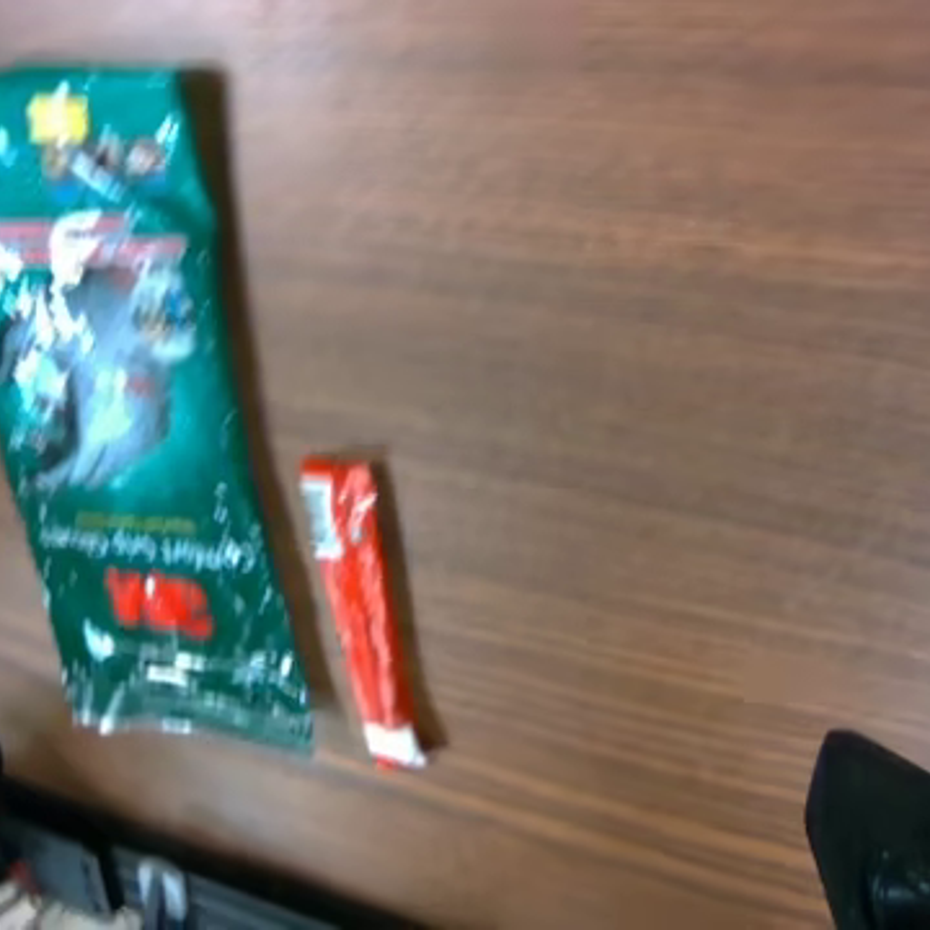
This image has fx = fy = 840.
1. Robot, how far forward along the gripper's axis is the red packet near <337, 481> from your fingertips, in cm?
22.1
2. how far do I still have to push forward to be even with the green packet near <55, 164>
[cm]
24.0
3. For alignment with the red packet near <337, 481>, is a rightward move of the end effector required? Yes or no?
no
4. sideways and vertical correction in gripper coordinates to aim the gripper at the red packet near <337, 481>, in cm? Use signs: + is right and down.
(-2.8, 7.1)
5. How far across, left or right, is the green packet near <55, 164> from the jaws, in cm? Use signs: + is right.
-12.6
